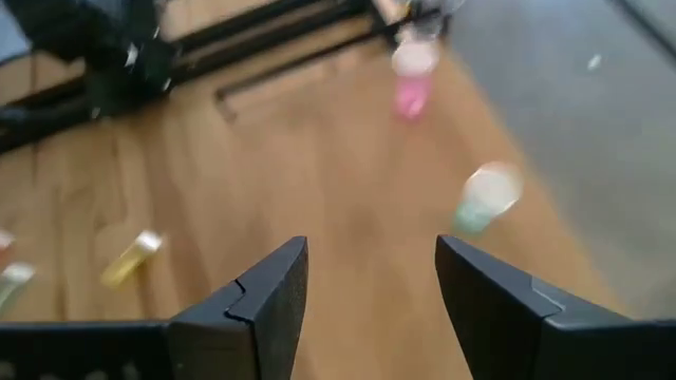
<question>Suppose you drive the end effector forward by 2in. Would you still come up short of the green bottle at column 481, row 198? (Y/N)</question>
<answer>Y.</answer>
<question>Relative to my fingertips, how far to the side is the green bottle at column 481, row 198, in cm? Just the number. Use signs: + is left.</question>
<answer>-6.3</answer>
